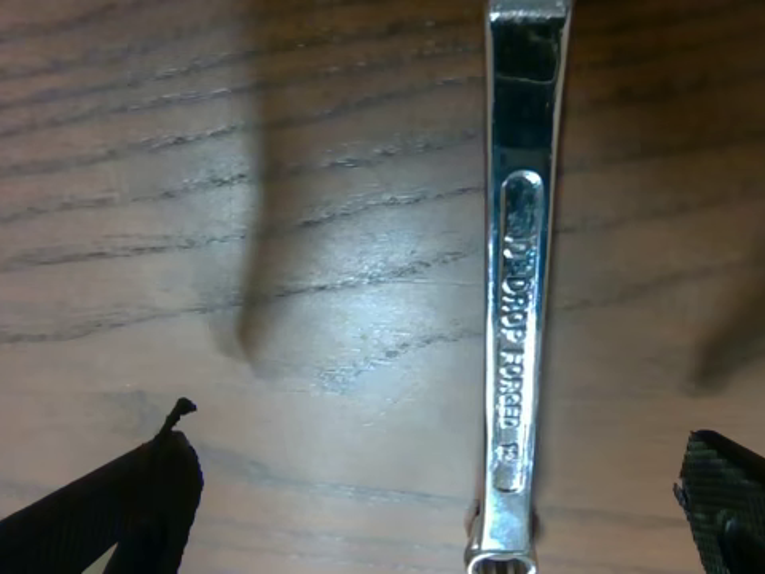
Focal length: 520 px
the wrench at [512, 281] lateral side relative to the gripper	Right.
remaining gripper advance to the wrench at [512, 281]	8 millimeters.
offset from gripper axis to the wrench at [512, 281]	Right by 13 millimeters, up by 35 millimeters.
